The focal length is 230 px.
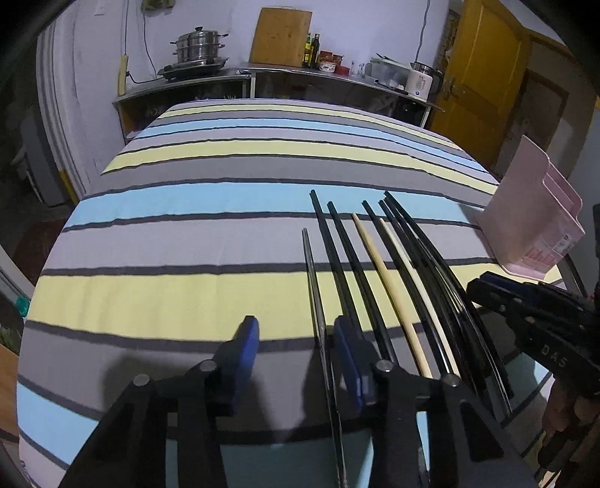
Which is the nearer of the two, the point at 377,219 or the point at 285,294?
the point at 285,294

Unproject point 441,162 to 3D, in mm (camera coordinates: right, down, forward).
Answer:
(273, -187, 342)

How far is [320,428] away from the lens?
0.097 metres

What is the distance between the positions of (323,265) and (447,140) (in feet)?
2.084

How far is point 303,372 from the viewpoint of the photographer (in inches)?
4.53

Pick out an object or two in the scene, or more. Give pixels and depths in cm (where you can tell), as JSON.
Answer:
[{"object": "yellow door", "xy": [484, 75]}, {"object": "counter", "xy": [338, 75]}, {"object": "striped tablecloth", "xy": [188, 293], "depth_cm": 13.4}]

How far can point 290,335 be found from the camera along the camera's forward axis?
128 millimetres

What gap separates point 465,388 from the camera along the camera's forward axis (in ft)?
0.190

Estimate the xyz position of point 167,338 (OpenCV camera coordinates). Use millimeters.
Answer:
(-76, 45, 114)

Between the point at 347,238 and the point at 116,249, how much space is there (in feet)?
0.619

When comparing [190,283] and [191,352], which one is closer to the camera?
[191,352]

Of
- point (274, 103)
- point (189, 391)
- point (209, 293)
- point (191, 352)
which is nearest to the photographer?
point (189, 391)

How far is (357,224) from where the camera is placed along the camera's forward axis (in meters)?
0.190

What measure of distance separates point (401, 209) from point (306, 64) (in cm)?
147.8

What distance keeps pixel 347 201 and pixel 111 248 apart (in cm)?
21.5

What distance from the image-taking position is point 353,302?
0.142 metres

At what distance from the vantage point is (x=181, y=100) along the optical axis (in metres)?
0.908

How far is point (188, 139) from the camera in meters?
0.263
